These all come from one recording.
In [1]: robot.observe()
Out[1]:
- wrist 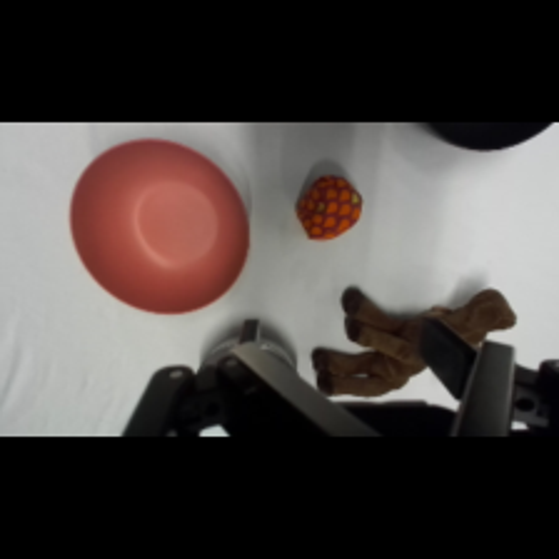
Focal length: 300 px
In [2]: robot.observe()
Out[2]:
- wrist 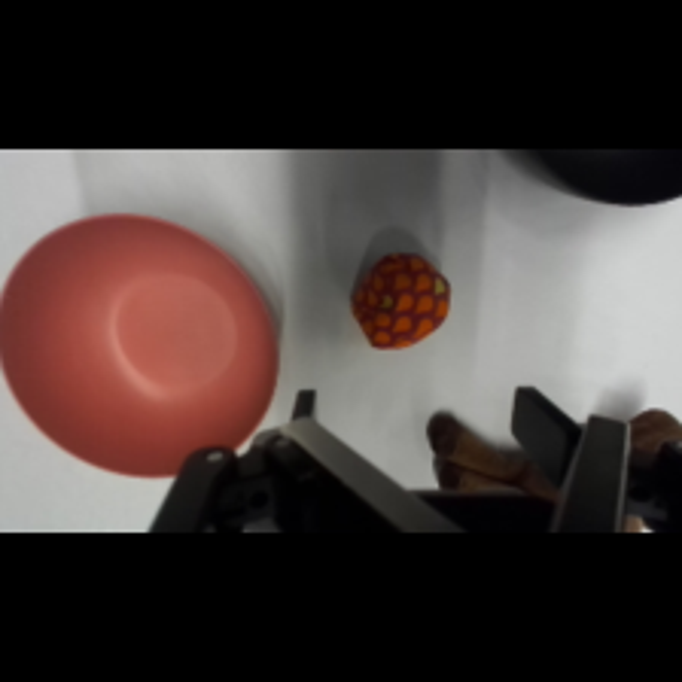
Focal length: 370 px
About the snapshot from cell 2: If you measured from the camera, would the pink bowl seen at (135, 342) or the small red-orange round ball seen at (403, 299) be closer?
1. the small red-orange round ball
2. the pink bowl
1. the small red-orange round ball
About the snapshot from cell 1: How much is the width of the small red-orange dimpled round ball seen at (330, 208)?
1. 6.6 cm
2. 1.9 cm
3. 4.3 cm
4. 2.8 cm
1. 6.6 cm
